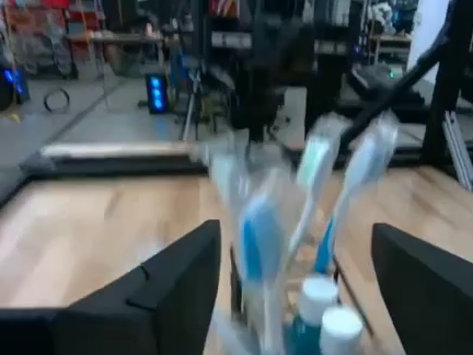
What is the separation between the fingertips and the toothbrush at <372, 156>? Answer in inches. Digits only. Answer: 4.2
